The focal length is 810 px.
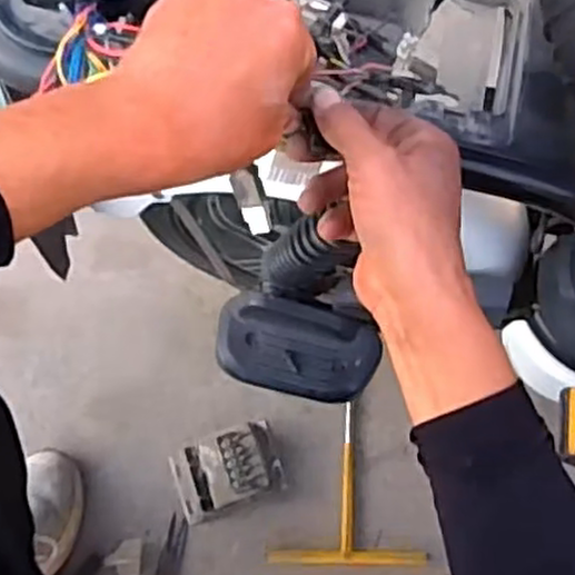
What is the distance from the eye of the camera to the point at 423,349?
1.309ft

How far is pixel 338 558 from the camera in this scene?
3.013ft

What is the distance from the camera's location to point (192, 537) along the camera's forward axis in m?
0.94

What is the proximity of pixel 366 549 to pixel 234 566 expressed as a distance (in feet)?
0.49

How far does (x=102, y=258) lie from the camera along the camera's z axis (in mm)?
1049

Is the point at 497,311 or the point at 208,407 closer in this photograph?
the point at 497,311

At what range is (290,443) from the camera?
0.96 meters

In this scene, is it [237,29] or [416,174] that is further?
[416,174]

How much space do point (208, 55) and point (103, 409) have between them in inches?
28.81

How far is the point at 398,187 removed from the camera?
38.9 cm

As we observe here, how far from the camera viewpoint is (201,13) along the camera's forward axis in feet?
1.14

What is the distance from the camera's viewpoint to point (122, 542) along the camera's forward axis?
932mm

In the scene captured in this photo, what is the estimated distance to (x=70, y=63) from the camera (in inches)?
17.85

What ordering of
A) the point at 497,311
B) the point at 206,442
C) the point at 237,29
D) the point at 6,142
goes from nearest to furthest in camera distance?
the point at 6,142, the point at 237,29, the point at 497,311, the point at 206,442

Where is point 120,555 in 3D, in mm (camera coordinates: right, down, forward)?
(-183, 295, 926)

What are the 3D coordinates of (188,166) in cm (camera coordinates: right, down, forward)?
(-4.0, -5.0, 33.3)

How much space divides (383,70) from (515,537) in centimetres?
26.7

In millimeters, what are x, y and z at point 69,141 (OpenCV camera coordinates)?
(-79, -53, 298)

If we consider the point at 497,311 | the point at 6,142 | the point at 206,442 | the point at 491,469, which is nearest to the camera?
the point at 6,142

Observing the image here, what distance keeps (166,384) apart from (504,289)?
487 mm

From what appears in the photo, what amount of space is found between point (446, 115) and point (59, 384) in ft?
2.25

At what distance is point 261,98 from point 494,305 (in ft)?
1.30

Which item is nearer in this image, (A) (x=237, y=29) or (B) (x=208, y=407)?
(A) (x=237, y=29)
